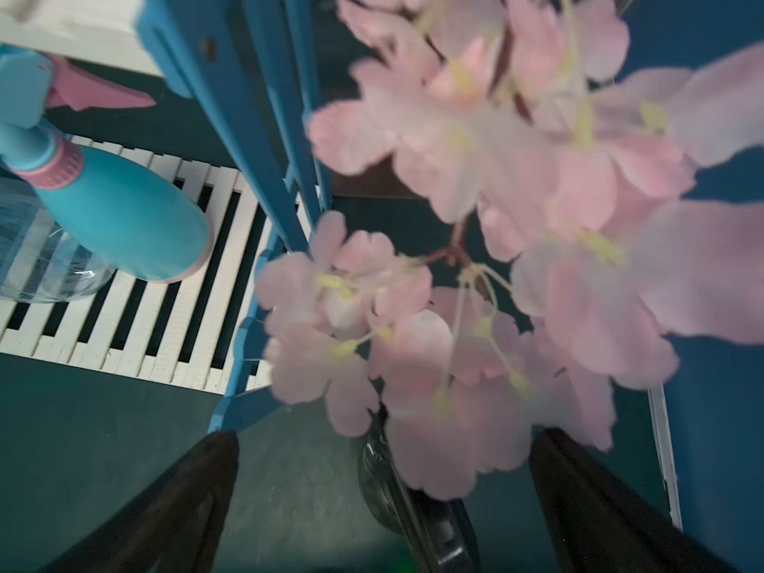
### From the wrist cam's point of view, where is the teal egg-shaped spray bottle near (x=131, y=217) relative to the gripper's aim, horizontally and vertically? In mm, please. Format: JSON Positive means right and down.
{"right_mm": -188, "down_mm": -17}

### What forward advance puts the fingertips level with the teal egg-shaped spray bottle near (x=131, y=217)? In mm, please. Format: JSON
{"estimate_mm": 174}

